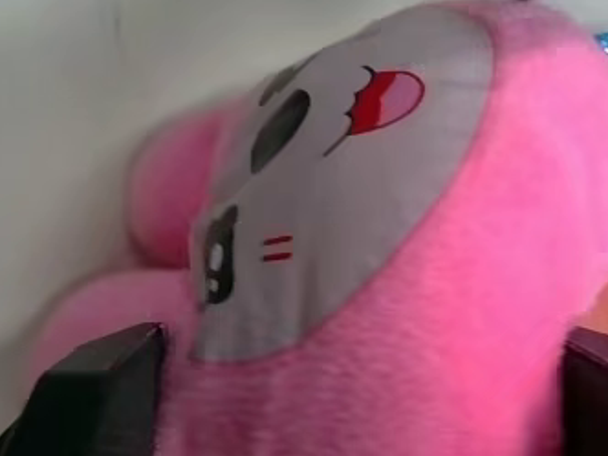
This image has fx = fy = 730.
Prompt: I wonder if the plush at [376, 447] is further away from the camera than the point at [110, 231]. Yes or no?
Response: No

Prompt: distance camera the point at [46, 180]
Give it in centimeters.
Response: About 14.8 centimeters

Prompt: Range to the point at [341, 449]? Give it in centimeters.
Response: About 7.5 centimeters

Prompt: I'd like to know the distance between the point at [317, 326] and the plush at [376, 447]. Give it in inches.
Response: About 0.6 inches

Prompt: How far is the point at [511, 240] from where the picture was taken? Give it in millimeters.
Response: About 84 millimeters

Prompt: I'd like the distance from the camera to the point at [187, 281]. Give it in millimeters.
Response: About 108 millimeters

